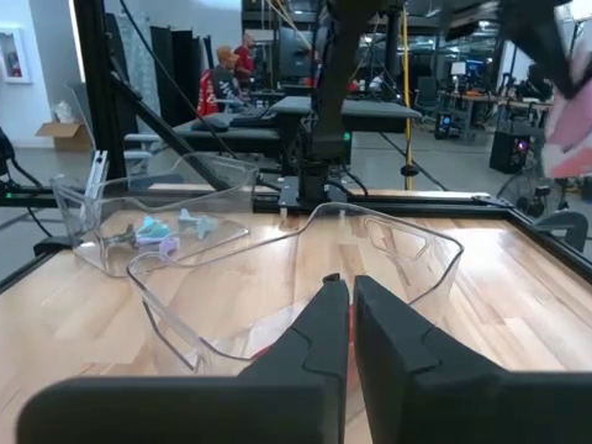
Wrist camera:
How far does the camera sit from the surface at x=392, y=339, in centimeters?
6.8 cm.
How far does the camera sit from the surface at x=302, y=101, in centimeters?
132.9 cm.
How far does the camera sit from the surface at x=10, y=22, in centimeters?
468.8 cm.
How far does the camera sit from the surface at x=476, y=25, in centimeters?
31.4 cm.
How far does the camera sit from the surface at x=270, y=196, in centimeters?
78.0 cm.
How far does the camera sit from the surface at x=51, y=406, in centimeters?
3.6 cm.
